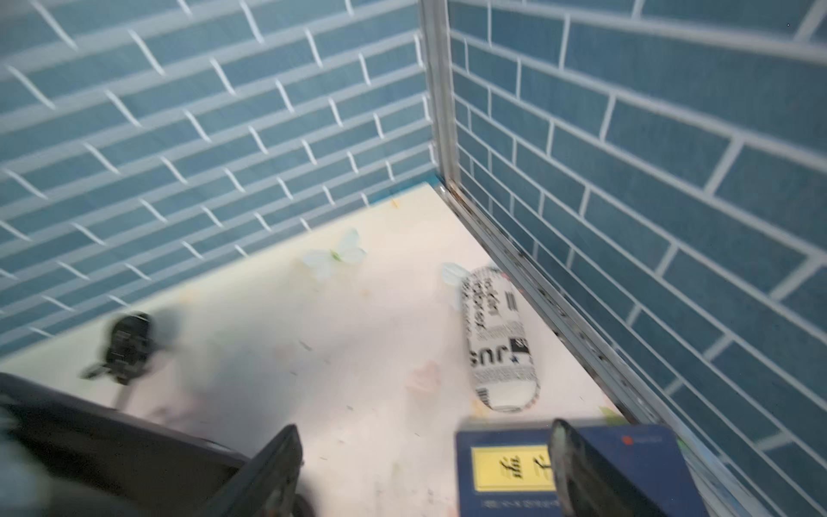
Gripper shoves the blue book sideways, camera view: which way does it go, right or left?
Right
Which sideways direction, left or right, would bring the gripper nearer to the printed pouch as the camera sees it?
Right
